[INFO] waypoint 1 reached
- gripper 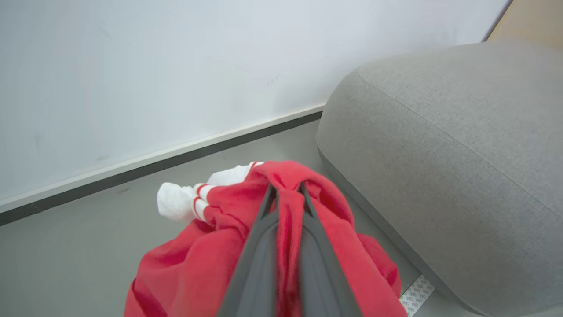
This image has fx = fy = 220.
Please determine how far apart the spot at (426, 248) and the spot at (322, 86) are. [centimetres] 59 cm
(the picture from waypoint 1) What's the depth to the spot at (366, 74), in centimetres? 46 cm
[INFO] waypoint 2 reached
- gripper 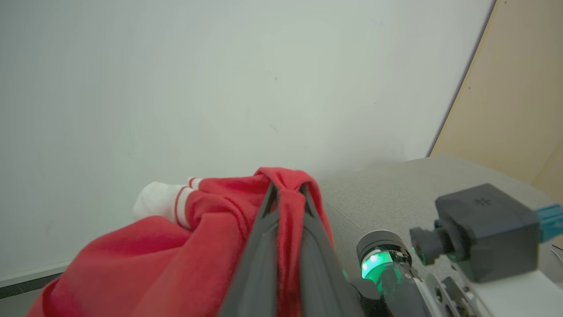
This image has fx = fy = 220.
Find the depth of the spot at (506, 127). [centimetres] 119 cm
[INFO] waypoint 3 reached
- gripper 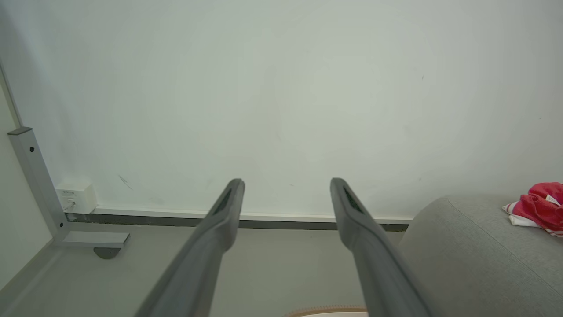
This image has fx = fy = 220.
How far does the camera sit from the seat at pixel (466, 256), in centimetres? 45 cm
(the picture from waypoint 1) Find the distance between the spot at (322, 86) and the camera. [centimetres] 77 cm
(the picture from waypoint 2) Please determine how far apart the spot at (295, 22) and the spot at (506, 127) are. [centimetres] 141 cm
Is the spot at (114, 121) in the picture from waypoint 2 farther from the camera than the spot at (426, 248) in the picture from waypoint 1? yes
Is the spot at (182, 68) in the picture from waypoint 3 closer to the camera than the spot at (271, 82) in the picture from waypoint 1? yes
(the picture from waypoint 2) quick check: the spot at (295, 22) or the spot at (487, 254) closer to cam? the spot at (487, 254)
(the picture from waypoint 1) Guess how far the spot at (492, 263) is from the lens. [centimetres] 32 cm
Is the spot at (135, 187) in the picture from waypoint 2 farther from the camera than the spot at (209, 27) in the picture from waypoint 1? yes
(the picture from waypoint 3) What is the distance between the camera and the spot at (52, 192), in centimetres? 52 cm
